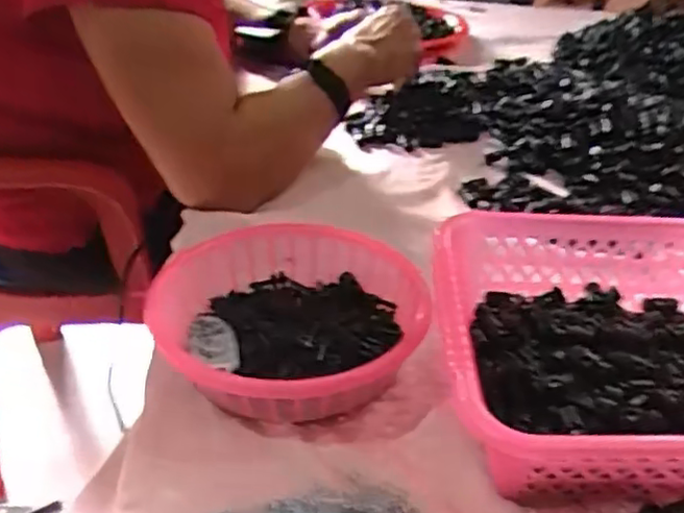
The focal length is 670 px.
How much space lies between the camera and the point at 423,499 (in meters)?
0.35

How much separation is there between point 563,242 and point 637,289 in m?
0.07

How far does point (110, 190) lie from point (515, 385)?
1.570ft

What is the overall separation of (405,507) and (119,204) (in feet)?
1.54

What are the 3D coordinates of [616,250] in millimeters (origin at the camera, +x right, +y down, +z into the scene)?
(202, -4, 473)

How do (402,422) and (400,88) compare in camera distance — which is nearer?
(402,422)

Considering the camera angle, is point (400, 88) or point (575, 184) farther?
point (400, 88)

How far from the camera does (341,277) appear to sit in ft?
1.63

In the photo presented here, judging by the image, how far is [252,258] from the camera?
0.51 metres

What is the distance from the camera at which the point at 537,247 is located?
1.557ft

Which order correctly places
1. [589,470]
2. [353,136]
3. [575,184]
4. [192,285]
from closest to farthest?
1. [589,470]
2. [192,285]
3. [575,184]
4. [353,136]

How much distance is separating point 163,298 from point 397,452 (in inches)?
6.73

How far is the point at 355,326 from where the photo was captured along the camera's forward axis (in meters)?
0.46

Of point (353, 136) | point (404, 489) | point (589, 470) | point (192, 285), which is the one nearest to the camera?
point (589, 470)

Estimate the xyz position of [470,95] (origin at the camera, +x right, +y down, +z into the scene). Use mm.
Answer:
(161, -196, 831)

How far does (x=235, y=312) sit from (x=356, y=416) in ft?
0.39

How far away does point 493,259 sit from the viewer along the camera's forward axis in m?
0.47

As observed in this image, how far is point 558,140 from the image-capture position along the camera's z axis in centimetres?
71.0

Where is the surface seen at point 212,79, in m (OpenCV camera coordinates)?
(-0.098, -0.136, 0.562)

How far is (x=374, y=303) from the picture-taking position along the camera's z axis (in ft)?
1.58

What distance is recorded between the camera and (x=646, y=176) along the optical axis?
637 millimetres

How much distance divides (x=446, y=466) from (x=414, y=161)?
41.0 centimetres

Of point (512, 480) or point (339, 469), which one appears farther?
point (339, 469)
